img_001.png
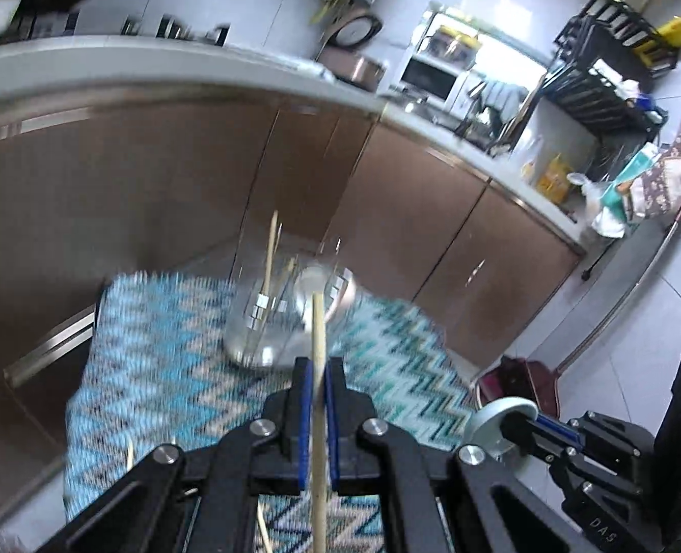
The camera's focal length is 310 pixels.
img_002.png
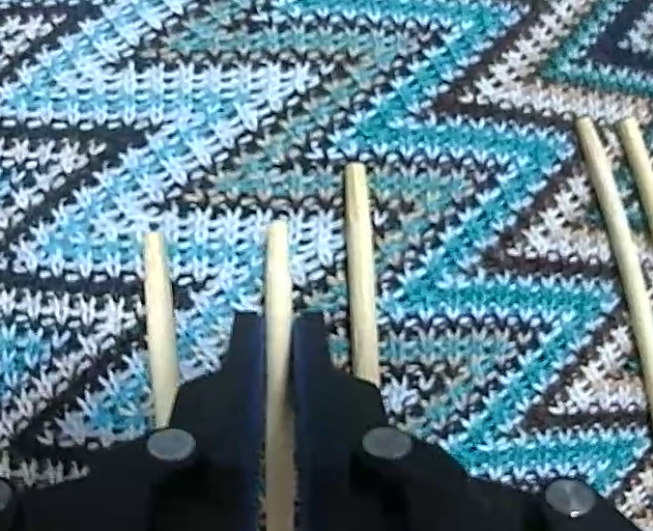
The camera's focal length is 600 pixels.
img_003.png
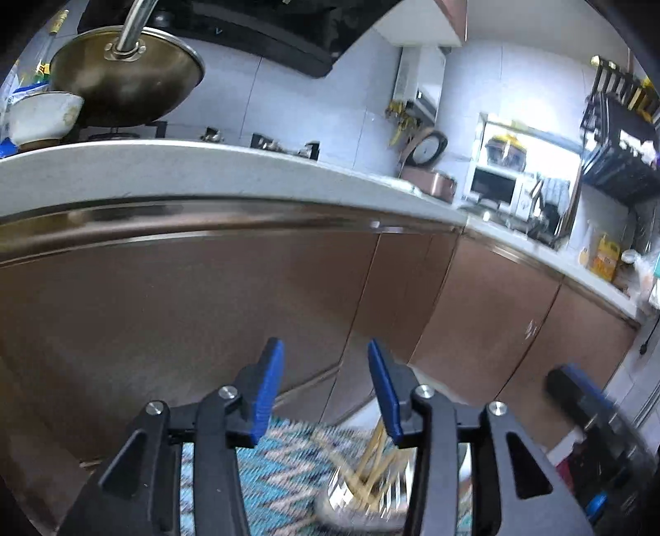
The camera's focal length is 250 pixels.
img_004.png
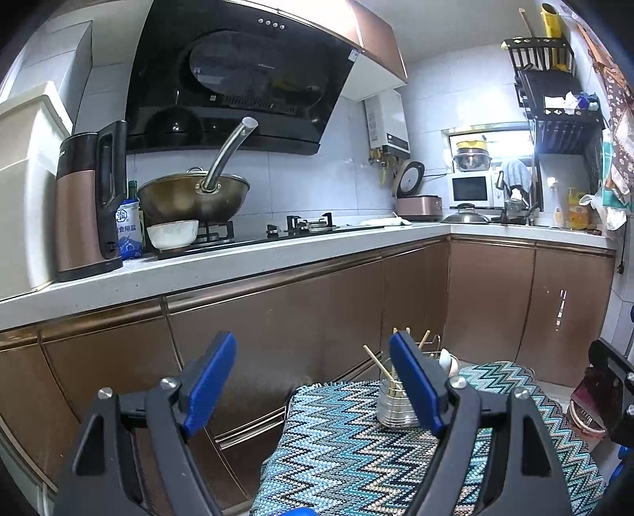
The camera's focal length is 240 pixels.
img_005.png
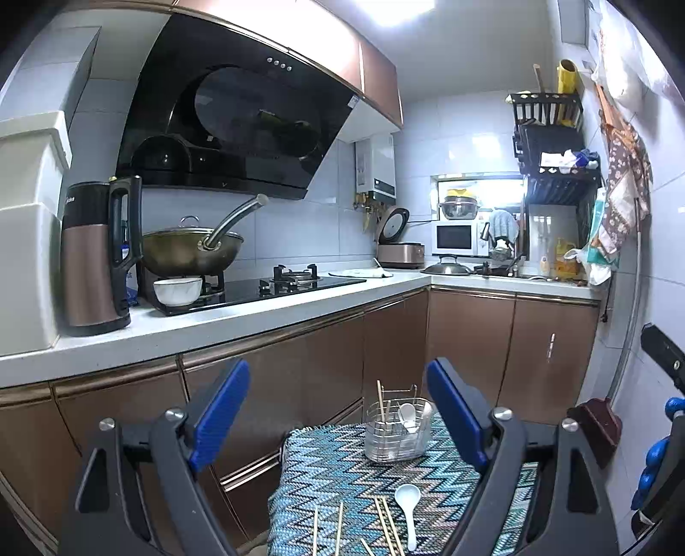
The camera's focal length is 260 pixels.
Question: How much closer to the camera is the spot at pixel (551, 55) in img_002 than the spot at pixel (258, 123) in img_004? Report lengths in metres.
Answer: 0.684 meters

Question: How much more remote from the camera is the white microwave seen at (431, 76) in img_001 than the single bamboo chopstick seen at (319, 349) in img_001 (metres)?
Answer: ~1.157 meters

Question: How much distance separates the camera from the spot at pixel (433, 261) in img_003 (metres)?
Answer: ~0.729 meters

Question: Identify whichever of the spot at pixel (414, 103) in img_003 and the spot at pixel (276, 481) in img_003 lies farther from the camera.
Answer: the spot at pixel (414, 103) in img_003

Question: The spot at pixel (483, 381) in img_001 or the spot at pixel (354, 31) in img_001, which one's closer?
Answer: the spot at pixel (483, 381) in img_001

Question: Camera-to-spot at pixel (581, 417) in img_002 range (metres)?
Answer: ~0.136 meters

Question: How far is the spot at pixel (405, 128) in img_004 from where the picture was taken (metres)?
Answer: ~1.482 meters

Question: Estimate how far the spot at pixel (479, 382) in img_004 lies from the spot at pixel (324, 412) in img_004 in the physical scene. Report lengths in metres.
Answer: ~0.372 meters

